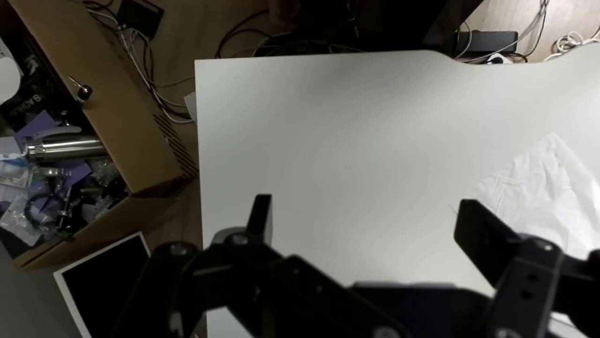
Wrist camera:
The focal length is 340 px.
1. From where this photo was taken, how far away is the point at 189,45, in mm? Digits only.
1556
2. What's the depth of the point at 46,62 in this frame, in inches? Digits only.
42.9
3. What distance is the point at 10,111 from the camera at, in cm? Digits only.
112.4
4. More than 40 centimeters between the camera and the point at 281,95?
Yep.
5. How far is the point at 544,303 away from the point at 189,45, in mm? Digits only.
1689
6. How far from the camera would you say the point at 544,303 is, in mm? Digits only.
82
